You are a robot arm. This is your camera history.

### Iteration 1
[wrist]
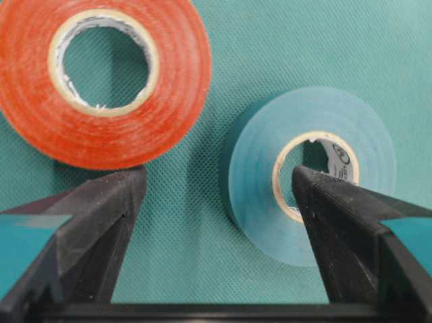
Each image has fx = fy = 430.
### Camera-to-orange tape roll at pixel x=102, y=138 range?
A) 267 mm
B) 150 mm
B)


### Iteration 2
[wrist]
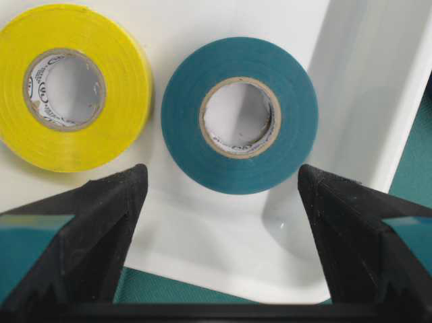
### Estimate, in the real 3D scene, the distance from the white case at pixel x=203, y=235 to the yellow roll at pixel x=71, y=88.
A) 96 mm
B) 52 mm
A)

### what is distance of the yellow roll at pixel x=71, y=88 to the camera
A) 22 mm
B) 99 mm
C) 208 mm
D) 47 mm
C)

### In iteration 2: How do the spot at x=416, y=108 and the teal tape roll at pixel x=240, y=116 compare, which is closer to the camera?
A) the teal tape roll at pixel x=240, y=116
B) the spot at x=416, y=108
B)

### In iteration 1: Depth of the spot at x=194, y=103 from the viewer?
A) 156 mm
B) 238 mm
A)


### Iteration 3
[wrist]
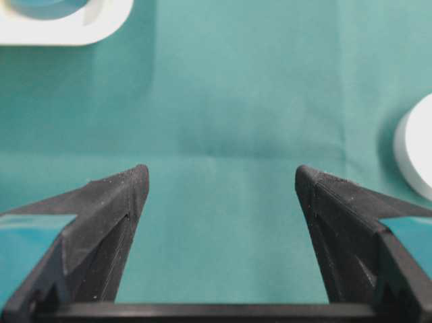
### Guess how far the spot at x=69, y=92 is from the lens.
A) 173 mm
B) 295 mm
B)

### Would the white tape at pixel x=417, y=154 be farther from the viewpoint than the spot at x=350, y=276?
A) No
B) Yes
B)

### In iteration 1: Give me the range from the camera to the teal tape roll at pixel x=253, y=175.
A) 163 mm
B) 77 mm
A)


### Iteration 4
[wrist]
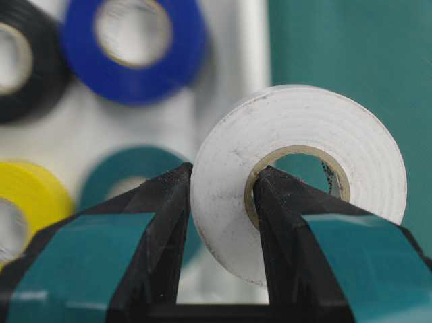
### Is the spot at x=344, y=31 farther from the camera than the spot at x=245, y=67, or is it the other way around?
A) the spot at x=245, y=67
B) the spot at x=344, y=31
B)

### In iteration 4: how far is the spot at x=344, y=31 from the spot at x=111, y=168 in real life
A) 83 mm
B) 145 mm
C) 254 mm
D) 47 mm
B)

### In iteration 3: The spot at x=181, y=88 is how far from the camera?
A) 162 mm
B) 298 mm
B)

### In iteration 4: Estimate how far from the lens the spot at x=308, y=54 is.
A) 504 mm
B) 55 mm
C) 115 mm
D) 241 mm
D)

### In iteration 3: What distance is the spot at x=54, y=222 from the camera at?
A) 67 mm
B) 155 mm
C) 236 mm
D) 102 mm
D)

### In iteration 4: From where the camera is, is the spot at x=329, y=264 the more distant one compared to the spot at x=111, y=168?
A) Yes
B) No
B)

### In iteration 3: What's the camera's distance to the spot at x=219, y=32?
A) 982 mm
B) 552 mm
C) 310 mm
C)

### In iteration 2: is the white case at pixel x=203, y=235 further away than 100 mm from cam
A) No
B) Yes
B)

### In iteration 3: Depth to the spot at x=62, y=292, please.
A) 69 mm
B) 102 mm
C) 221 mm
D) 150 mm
B)

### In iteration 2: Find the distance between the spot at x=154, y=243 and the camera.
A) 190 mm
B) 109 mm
A)

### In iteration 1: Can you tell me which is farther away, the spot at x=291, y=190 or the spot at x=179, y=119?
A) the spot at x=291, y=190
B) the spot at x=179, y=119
A)

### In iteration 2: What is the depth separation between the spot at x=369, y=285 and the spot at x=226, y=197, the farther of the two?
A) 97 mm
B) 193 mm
A)

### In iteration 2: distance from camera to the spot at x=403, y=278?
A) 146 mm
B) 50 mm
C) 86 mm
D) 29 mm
C)

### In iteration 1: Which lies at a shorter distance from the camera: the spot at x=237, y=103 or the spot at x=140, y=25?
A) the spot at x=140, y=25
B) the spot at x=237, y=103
A)

